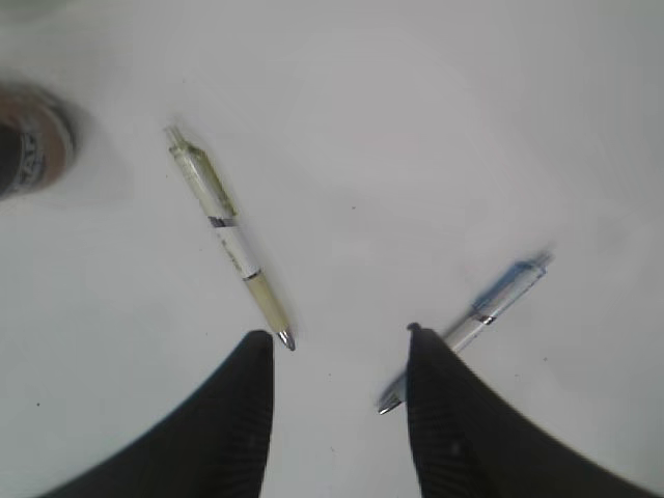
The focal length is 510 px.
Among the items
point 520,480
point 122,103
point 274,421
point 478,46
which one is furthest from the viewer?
point 274,421

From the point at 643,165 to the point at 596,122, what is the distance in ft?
0.146

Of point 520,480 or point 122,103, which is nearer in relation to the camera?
point 520,480

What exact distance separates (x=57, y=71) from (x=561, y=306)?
331 millimetres

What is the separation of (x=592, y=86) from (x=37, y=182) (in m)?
0.311

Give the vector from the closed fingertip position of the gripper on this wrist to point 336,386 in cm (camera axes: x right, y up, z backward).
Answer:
(0.0, -6.7, -20.6)

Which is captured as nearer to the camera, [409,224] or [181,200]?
[181,200]

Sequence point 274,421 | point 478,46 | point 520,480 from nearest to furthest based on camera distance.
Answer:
point 520,480 → point 478,46 → point 274,421

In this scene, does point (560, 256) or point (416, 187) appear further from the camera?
point (560, 256)

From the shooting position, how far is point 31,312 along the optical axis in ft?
0.953

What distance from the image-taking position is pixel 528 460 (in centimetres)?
7.0

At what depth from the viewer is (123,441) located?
1.027 feet

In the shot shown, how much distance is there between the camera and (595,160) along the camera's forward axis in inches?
12.68

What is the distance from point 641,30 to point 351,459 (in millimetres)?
324

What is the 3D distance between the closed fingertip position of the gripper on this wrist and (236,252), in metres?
0.182

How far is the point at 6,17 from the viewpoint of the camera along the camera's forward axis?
26.1 cm

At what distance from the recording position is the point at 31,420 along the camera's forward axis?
0.992 feet

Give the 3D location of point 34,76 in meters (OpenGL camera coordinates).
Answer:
(-0.155, 0.081, -0.268)

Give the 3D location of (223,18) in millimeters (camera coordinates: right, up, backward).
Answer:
(-59, 115, -276)

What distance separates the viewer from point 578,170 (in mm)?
322

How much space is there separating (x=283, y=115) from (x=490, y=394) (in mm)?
228

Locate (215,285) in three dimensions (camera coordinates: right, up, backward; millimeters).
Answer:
(-69, -32, -302)

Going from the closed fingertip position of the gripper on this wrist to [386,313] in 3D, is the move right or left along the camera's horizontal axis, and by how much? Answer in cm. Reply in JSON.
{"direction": "right", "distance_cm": 3.1}

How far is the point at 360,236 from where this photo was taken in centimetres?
31.0

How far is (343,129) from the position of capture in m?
0.296

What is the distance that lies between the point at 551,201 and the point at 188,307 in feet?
0.763

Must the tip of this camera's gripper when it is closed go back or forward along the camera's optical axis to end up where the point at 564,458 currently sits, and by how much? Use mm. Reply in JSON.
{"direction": "back", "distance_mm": 50}
